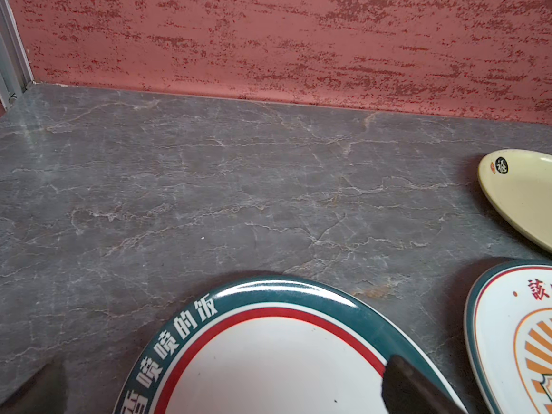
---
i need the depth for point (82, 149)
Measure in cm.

29.7 centimeters, roughly.

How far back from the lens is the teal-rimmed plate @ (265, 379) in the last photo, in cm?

That's 18.8 centimeters.

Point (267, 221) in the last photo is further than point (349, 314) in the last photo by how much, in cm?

Looks like 6.2 centimeters.

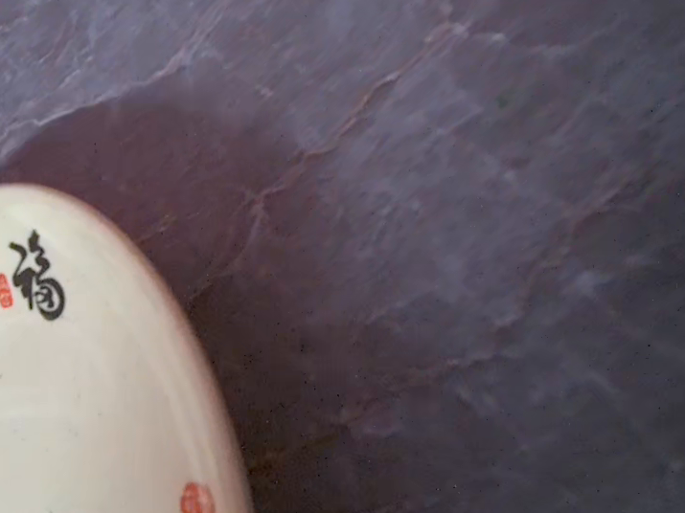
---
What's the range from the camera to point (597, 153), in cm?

Point (597, 153) sits about 12.1 centimeters away.

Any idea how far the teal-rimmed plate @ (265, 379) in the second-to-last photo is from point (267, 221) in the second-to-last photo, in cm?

About 12.1 centimeters.

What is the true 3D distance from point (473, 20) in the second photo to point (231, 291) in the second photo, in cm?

About 7.3 centimeters, straight-line.

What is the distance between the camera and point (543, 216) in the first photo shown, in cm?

Looks like 33.9 centimeters.

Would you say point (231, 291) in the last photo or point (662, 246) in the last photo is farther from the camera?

That would be point (231, 291) in the last photo.

